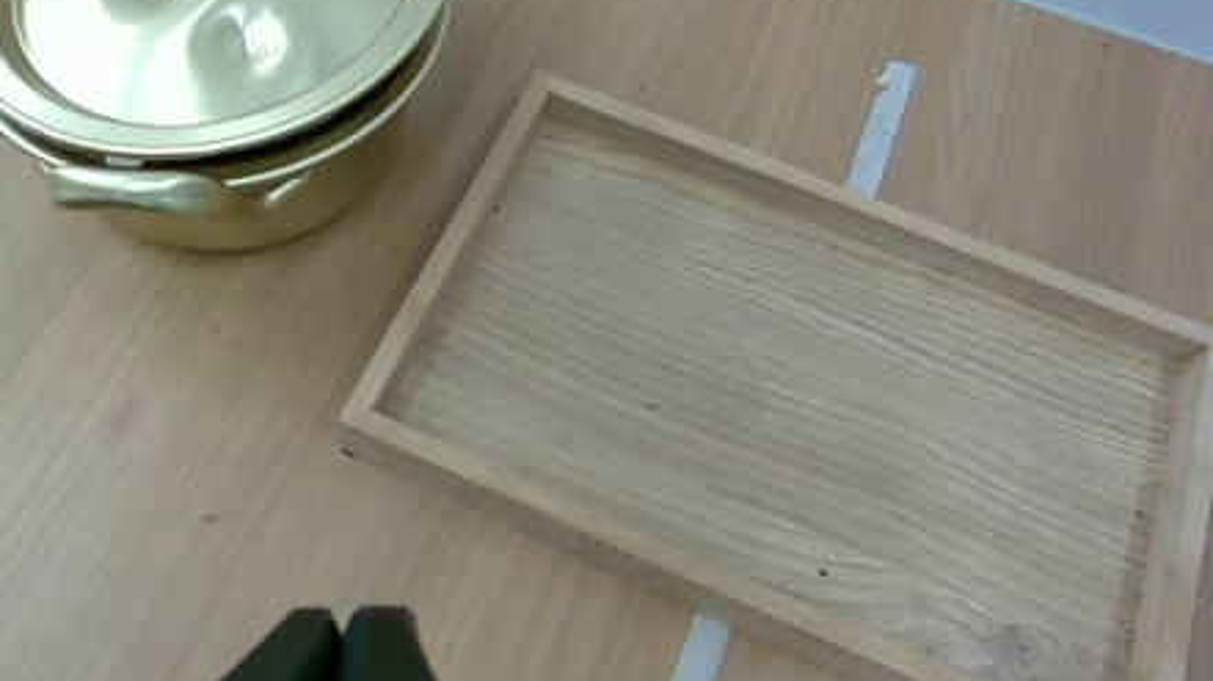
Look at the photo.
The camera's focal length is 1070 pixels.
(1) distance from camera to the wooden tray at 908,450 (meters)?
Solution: Around 0.355 meters.
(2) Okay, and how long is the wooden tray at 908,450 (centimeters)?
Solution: close to 25.9 centimeters
